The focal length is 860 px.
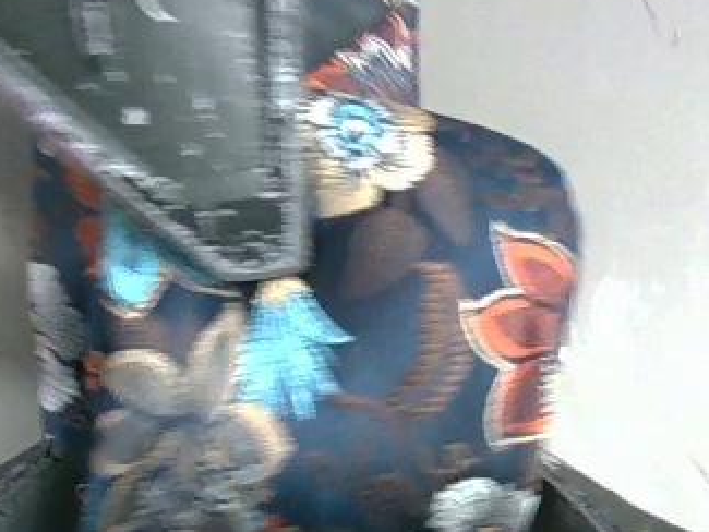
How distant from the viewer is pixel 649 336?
18.5 cm

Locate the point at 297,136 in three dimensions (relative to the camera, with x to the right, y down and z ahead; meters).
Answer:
(-0.007, -0.016, 0.105)

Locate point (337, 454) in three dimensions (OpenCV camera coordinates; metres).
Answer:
(-0.002, 0.025, 0.111)

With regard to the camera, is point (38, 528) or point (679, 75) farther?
point (679, 75)

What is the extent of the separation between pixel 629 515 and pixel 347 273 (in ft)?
0.154

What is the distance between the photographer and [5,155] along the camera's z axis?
0.161 meters

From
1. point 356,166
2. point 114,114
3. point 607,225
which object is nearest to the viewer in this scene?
point 114,114

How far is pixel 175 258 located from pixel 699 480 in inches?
4.94

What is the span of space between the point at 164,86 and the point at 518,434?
2.51 inches

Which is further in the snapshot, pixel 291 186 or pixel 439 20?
pixel 439 20

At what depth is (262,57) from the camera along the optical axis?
10.1cm

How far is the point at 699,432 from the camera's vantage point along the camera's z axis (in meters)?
0.182

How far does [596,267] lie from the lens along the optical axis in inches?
7.34

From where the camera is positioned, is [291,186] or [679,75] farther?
[679,75]

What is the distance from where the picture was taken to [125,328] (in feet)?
0.354

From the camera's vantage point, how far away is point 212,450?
0.108 metres

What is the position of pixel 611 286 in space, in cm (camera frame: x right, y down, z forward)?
(5.4, 0.5, 18.6)

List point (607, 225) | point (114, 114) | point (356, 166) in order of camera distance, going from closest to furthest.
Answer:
point (114, 114) → point (356, 166) → point (607, 225)

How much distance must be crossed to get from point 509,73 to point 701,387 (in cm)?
7.9

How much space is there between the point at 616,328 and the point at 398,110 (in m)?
0.085

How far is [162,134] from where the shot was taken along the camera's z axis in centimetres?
9.9

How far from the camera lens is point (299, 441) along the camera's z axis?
0.110 meters

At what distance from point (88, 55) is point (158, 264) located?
2.8 cm
